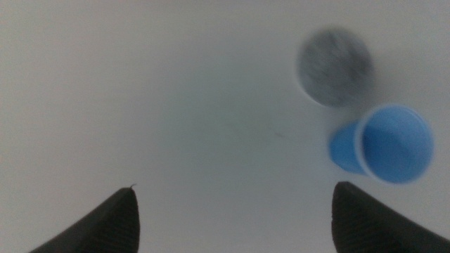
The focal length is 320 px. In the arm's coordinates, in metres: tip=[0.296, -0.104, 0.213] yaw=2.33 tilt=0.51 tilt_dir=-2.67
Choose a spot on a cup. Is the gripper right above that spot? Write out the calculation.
Cup: at (385, 145)
Going straight down, the gripper lands at: (201, 179)
Offset right in the image ≈ 0.172 m
Offset up in the image ≈ 0.026 m
Image right, in the arm's axes = (cos(yaw), sin(yaw)) = (cos(2.33), sin(2.33)) = (-0.688, 0.725)
Image up, in the arm's axes = (-sin(yaw), cos(yaw)) = (-0.725, -0.688)
Move = offset right × image right + offset up × image up = 0.172 × (-0.688, 0.725) + 0.026 × (-0.725, -0.688) = (-0.137, 0.107) m
New position = tip + move = (0.296, -0.104) + (-0.137, 0.107) = (0.159, 0.003) m
Distance to move = √((-0.137)² + 0.107²) = 0.174 m
Lined up (within 0.02 m)? 0.174 ≥ 0.02, so no
